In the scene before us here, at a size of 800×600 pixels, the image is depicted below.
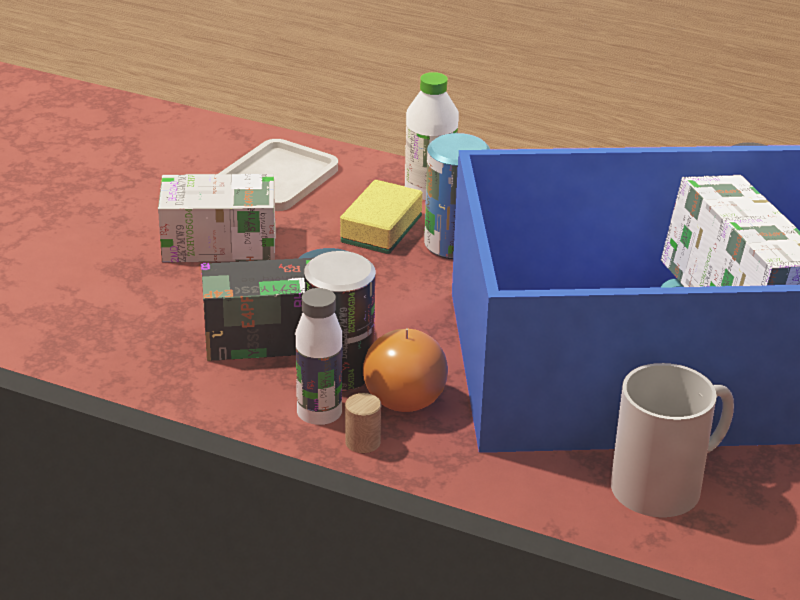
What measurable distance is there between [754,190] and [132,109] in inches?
32.19

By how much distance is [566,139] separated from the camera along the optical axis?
3.375 metres

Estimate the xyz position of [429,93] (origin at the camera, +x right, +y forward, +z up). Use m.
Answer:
(0.033, 1.789, 0.228)

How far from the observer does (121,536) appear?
121.0 cm

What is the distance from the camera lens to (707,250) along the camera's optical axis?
154.6 centimetres

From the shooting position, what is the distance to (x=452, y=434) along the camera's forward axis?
149.5 centimetres

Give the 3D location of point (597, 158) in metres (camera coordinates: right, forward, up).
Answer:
(0.195, 1.599, 0.139)

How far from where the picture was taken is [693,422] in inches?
53.24

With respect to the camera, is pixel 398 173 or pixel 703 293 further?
pixel 398 173

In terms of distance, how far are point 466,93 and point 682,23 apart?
2.161 feet

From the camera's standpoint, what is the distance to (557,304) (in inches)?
54.66

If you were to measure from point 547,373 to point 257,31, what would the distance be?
2496 mm

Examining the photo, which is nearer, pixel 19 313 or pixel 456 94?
pixel 19 313

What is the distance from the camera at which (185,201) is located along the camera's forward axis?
5.585ft

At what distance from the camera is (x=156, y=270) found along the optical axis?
1714 mm

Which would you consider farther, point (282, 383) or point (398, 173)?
point (398, 173)

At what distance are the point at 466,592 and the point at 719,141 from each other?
2.434m
